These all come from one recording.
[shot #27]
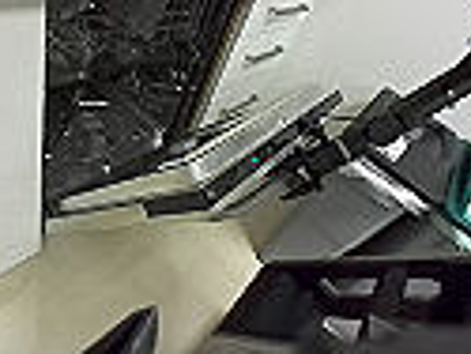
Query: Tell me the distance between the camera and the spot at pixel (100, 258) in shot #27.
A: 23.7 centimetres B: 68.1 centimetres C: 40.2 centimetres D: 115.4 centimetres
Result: D
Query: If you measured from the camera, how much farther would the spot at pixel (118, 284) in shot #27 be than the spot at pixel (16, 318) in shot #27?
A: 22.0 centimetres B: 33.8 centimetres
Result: A
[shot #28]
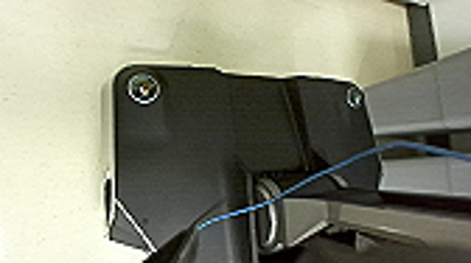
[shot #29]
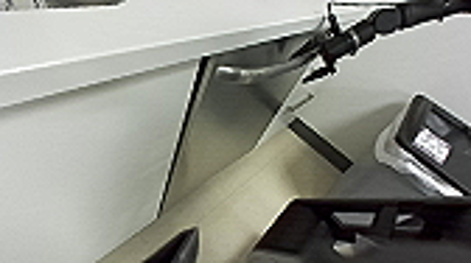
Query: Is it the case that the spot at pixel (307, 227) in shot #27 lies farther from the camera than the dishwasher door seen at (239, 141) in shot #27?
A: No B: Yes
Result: B
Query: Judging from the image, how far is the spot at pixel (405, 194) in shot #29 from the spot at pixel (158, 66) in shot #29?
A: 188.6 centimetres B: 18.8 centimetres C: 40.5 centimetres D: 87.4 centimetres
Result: D
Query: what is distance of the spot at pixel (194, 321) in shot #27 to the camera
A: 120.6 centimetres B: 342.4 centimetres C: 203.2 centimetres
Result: A
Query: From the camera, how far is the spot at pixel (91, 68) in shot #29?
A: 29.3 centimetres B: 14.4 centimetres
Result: A
